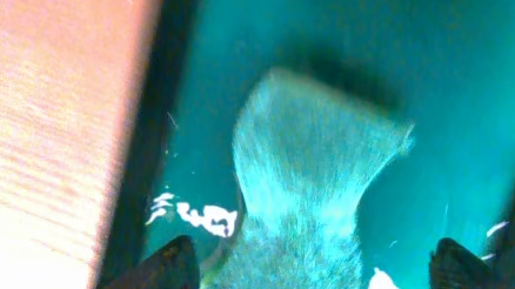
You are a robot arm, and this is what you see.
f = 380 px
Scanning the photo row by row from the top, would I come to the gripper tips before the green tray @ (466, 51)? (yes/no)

No

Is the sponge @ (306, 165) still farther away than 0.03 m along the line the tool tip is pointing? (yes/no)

Yes

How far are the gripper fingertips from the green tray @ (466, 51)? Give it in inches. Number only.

5

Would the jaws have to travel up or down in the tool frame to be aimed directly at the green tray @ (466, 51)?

up

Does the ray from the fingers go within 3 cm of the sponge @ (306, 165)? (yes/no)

Yes

